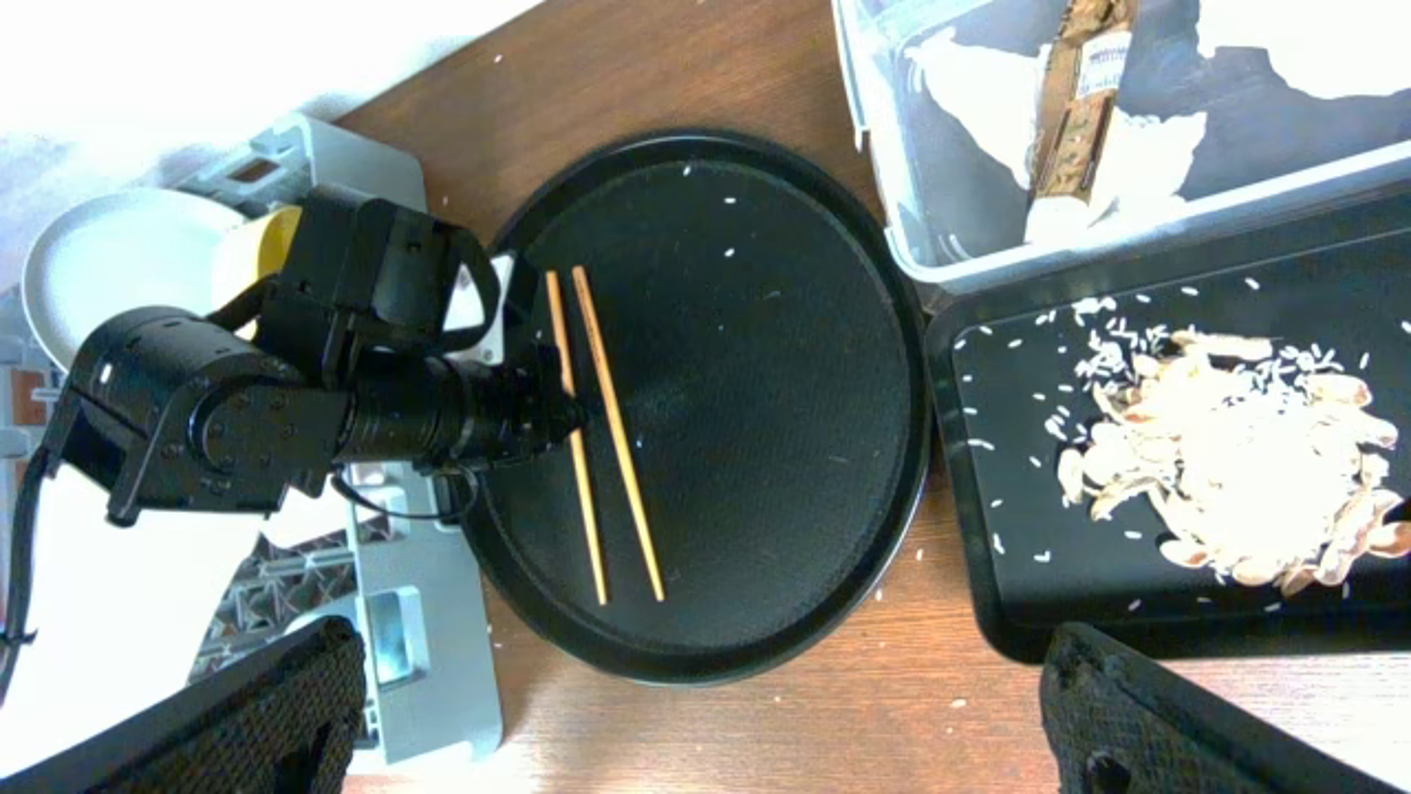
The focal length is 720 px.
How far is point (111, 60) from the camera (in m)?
0.54
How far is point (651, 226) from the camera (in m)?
0.49
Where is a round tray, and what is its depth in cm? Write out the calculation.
Pixel: (752, 294)
Edges: (680, 682), (731, 135)
Size in the image = sqrt((731 - 680)^2 + (682 - 135)^2) = 549 px
Actual size ≈ 35.0 cm
Depth = focal length * actual size / size in the image = 720 * 35.0 / 549 = 45.9 cm
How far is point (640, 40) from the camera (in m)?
0.52
